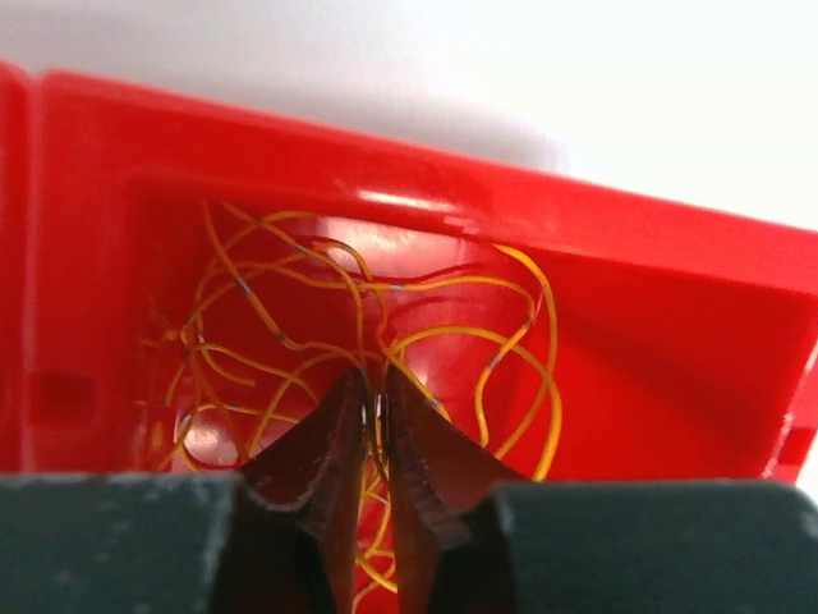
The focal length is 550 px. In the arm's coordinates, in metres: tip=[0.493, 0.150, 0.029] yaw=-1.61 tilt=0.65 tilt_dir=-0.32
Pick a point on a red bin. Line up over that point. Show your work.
Red bin: pixel (653, 256)
Going straight down, the gripper lands at: (370, 369)
Error right in the image: about 0.022 m
Error up in the image: about 0.043 m
Image right, in the arm's axes = (cos(yaw), sin(yaw)) = (cos(-1.61), sin(-1.61)) = (-0.039, -0.999)
Image up, in the arm's axes = (-sin(yaw), cos(yaw)) = (0.999, -0.039)
Move = error right * image right + error up * image up = 0.022 * (-0.039, -0.999) + 0.043 * (0.999, -0.039) = (0.042, -0.024) m
Goal = tip + move = (0.493, 0.150) + (0.042, -0.024) = (0.535, 0.126) m
Distance to move = sqrt(0.042^2 + (-0.024)^2) = 0.048 m
Lined up before moving (within 0.02 m)? 0.048 >= 0.02, so no
